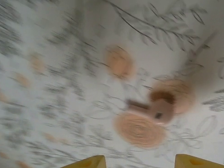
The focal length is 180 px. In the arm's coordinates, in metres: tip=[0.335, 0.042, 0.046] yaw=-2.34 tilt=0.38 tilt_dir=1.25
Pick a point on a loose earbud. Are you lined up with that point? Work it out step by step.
Loose earbud: at (160, 109)
Where the gripper would land: (158, 116)
Gap right in the picture ≈ 0.003 m
Gap up in the picture ≈ 0.014 m
Picture right, in the arm's axes = (cos(yaw), sin(yaw)) = (cos(-2.34), sin(-2.34)) = (-0.696, -0.718)
Picture up, in the arm's axes = (-sin(yaw), cos(yaw)) = (0.718, -0.696)
Move = gap right * picture right + gap up * picture up = 0.003 * (-0.696, -0.718) + 0.014 * (0.718, -0.696) = (0.008, -0.012) m
New position = tip + move = (0.335, 0.042) + (0.008, -0.012) = (0.343, 0.030) m
Distance to move = sqrt(0.008^2 + (-0.012)^2) = 0.014 m
Lined up (within 0.02 m)? 0.014 < 0.02, so yes
